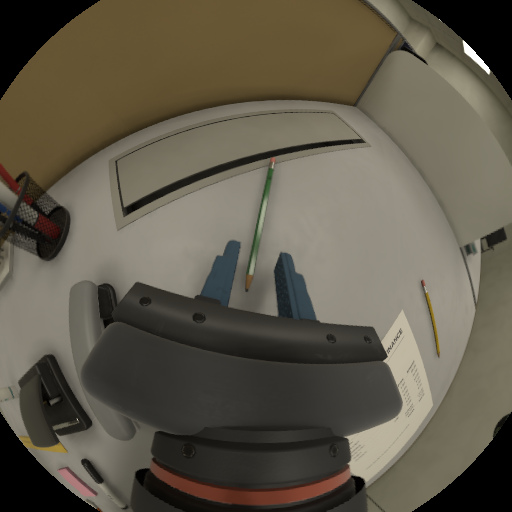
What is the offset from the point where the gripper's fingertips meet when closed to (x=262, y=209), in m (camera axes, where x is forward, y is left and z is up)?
(0.035, -0.005, 0.050)

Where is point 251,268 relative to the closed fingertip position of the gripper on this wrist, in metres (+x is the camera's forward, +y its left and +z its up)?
(0.015, 0.006, -0.011)

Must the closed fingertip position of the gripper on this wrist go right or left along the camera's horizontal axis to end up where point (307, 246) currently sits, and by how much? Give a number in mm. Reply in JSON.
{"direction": "right", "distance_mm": 55}

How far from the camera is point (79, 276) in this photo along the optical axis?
0.448 ft

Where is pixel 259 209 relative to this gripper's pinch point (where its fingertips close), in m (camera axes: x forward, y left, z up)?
(0.037, -0.002, 0.051)

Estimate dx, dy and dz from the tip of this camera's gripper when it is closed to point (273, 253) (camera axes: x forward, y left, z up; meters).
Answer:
(0.030, -0.016, 0.003)

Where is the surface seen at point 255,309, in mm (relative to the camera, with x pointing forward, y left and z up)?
(164, 0, -50)

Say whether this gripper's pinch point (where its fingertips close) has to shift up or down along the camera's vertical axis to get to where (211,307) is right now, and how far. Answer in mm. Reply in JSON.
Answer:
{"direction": "down", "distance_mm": 18}

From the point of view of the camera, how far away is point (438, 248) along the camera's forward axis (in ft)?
0.835

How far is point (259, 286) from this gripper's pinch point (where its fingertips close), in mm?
34

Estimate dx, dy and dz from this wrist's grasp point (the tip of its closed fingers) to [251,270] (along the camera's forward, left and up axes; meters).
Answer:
(0.014, 0.006, -0.013)

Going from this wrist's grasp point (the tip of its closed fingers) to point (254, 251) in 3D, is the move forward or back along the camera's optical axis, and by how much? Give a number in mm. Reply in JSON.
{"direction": "forward", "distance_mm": 20}

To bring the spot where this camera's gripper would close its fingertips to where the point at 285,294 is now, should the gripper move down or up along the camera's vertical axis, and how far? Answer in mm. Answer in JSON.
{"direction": "down", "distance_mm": 23}

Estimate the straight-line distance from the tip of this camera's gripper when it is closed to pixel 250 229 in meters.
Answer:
0.045

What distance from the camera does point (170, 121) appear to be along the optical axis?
0.736 ft

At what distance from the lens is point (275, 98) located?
301 mm

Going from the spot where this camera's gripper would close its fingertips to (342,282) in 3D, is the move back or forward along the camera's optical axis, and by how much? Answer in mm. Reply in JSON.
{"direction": "forward", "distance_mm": 34}

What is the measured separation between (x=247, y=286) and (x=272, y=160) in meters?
0.163

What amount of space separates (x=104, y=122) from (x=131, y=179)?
0.479 ft
